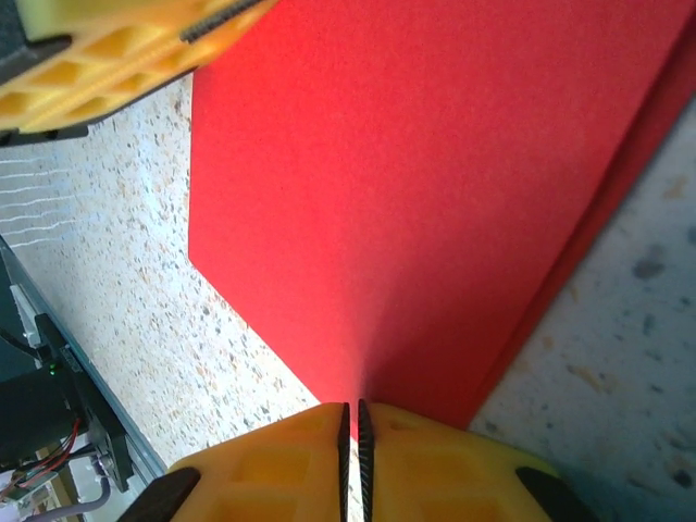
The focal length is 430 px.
[request] What is the direct line distance between point <328, 161> and the paper at <434, 185>?
[reply] 2.3 cm.
[request] How far back from the lens is point <373, 326>?
[reply] 8.3 cm.
[request] What's the range from the camera to the paper at <434, 185>?
[reply] 6.5 cm.
[request] Relative to the camera, is point <41, 85> farther off than point <175, 207>? (yes/no)
[reply] No.
